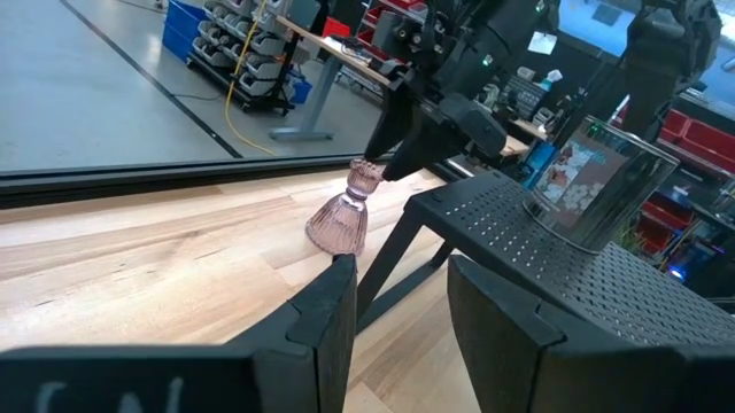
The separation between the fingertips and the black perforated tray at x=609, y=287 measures 0.209 m.
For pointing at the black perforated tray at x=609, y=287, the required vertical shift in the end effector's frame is down.
